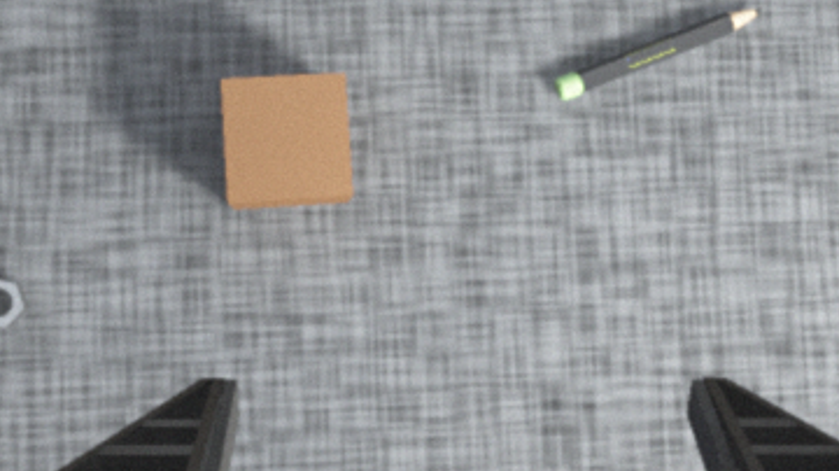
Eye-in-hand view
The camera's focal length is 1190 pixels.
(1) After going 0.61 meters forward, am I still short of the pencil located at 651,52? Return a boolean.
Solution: false
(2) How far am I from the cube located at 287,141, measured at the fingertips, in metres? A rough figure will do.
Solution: around 0.25 meters
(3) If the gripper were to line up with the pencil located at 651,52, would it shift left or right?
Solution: right
